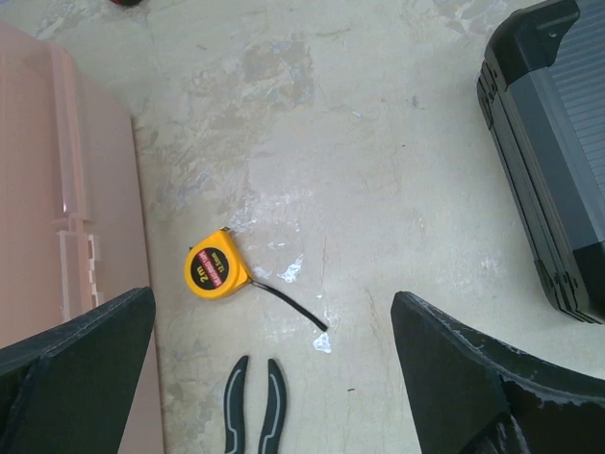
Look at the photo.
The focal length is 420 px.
distance between the surface at (x=92, y=46) and the surface at (x=383, y=60) ... 13.8 in
the surface at (x=169, y=36) to the surface at (x=49, y=201) dist ... 10.1 in
distance from camera to the surface at (x=49, y=201) ... 12.0 in
Euclidean distance the surface at (x=100, y=231) to the surface at (x=426, y=218) ... 11.0 in
the surface at (x=169, y=36) depth ... 18.4 in
the surface at (x=426, y=218) distance to camera ... 14.3 in
range offset the surface at (x=92, y=46) behind the surface at (x=96, y=228) ... 6.1 in
